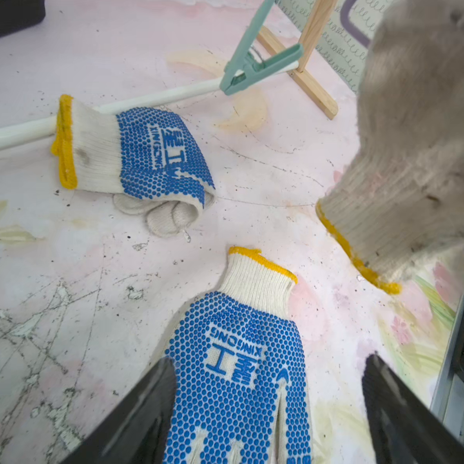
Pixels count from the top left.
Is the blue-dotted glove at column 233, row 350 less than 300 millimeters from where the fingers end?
Yes

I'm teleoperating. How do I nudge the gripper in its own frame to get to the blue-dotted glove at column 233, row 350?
Left by 29 millimeters, down by 94 millimeters and forward by 84 millimeters

